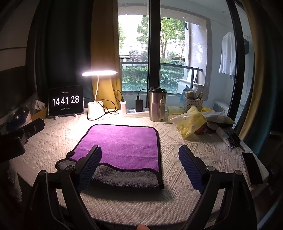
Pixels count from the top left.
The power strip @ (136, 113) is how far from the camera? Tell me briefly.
Estimated at 22.8 inches.
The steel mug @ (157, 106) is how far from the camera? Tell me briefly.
Estimated at 19.8 inches.
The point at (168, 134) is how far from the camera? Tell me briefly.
Estimated at 17.3 inches.
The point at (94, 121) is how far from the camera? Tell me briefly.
Estimated at 20.3 inches.
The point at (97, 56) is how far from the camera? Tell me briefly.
Estimated at 19.3 inches.
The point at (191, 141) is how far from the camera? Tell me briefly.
Estimated at 15.1 inches.
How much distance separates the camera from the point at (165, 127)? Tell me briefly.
It's 19.6 inches away.
